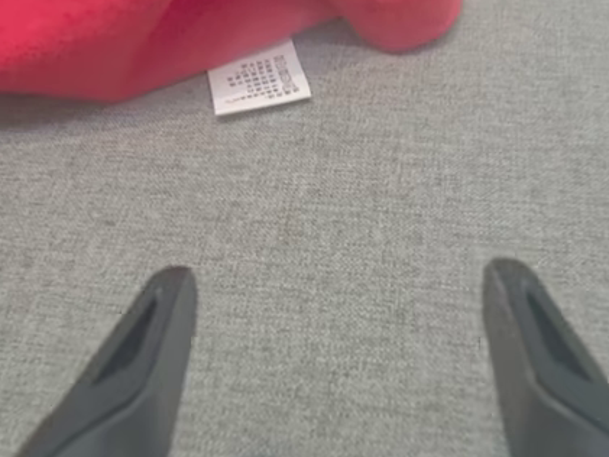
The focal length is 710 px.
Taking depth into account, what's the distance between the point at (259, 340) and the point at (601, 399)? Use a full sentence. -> The direct distance between the point at (259, 340) and the point at (601, 399) works out to 3.2 in.
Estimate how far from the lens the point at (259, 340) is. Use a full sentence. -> Looking through the camera, the point at (259, 340) is about 5.9 in away.
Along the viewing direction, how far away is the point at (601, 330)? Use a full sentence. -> The distance from the camera to the point at (601, 330) is 5.6 in.
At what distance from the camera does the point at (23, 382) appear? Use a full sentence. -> The z-distance from the camera to the point at (23, 382) is 6.0 in.
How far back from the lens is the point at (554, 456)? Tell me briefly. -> The camera depth at the point at (554, 456) is 3.1 in.
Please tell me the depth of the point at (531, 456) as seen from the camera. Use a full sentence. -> From the lens, the point at (531, 456) is about 3.3 in away.
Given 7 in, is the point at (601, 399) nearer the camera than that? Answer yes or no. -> yes
